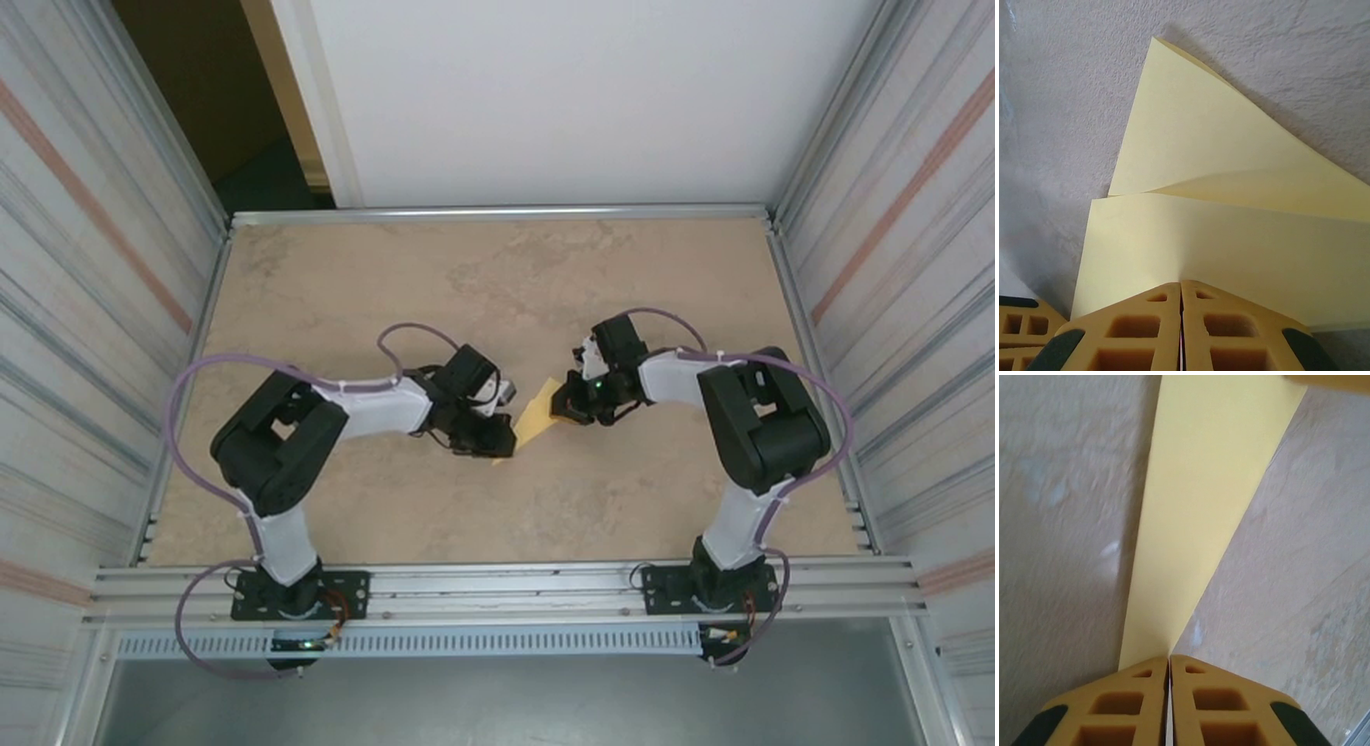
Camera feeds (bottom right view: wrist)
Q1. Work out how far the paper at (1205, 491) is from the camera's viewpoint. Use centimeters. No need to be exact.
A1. 8 cm

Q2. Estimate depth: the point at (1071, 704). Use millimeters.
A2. 63 mm

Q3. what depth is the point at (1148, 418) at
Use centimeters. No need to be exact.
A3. 7 cm

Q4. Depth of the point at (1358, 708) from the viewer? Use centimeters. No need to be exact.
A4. 23 cm

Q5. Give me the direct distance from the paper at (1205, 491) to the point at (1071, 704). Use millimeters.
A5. 62 mm

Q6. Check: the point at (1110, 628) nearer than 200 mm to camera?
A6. Yes

